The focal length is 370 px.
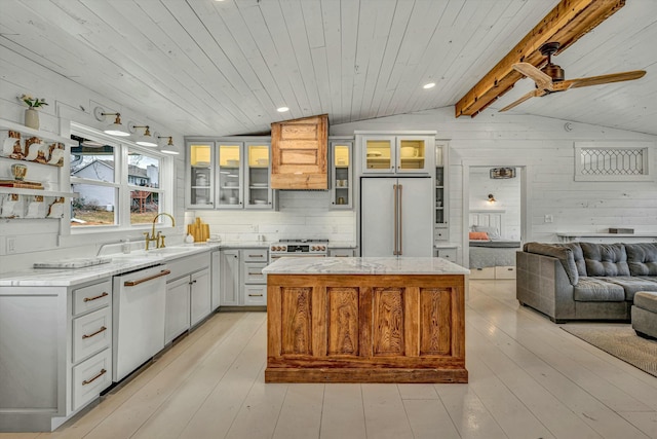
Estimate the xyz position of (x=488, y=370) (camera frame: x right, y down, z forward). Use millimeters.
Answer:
(1274, 1205, 2961)

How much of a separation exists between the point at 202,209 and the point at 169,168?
683mm

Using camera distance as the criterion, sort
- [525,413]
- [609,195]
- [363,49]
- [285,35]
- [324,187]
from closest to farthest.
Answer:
[525,413], [285,35], [363,49], [324,187], [609,195]

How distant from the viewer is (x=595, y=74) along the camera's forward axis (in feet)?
14.6

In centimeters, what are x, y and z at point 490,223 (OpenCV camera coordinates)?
(419, 11, 960)

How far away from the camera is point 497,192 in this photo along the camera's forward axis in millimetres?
9703

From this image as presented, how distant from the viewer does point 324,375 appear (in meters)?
2.76

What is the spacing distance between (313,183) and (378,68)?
67.4 inches

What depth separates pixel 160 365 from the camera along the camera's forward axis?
3088mm

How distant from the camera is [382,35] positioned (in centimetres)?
307

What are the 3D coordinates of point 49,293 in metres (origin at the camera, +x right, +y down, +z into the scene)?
(-1.59, 0.42, 2.12)

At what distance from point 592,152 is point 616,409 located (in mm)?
5122

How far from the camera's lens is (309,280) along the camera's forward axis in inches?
109

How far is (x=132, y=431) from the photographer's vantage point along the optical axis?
83.4 inches

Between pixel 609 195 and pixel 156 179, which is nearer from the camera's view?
pixel 156 179

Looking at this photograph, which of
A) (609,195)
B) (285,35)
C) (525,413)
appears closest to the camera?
(525,413)

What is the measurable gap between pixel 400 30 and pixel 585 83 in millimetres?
1728

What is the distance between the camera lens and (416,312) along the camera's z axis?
276cm

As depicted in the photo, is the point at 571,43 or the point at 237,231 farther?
the point at 237,231

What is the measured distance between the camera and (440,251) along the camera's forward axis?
5.21 m

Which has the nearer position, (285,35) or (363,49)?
(285,35)

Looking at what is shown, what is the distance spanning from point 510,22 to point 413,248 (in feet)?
8.87

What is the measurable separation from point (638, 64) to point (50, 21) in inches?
212
